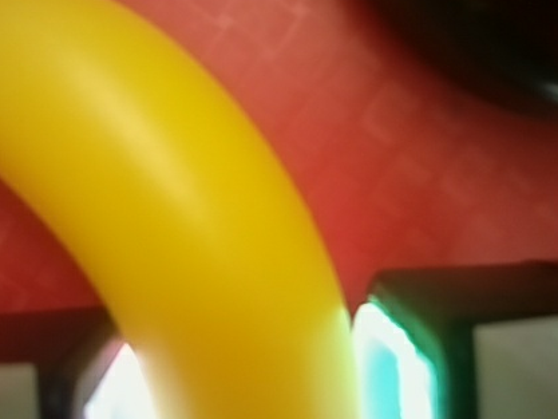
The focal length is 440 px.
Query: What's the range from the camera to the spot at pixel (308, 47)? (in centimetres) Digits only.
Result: 8.2
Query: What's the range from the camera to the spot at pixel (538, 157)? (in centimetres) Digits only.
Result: 8.7
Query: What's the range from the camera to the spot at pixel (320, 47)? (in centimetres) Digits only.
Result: 8.2
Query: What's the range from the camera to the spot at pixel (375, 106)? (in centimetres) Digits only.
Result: 8.3
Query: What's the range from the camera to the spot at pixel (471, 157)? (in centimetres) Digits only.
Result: 8.6
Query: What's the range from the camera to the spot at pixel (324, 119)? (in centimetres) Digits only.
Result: 8.3
